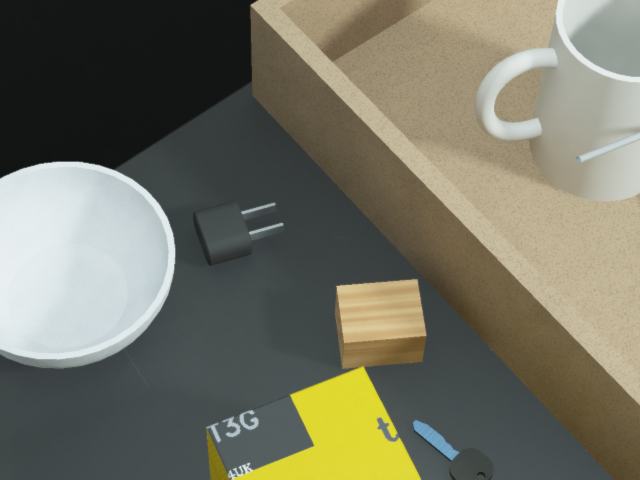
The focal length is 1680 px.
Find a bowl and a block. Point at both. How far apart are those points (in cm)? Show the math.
Bowl: pixel (78, 263), depth ~ 83.9 cm
Block: pixel (380, 323), depth ~ 79.9 cm
Difference across the image ~ 15.2 cm
Depth difference = 83.9 - 79.9 = 4.0 cm
Distance = sqrt(difference across the image**2 + depth difference**2) = sqrt(15.2**2 + 4.0**2) = 15.7 cm
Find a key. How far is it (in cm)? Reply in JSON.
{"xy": [461, 460], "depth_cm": 78.8}
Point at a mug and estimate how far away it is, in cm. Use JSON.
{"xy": [578, 99], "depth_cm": 80.7}
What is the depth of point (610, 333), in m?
0.825
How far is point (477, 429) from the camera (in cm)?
80.0
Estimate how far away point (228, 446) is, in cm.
71.6
